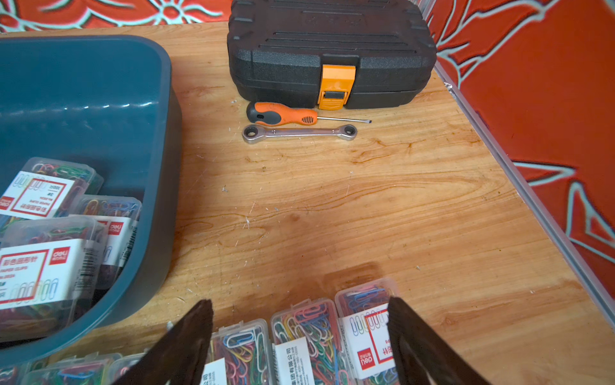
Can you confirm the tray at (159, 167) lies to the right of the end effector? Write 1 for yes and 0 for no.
0
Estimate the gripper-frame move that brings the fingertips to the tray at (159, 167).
left by 100 mm, up by 32 mm, forward by 77 mm
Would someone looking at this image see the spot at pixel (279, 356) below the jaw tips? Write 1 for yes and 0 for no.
1
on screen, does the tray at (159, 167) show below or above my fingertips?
above
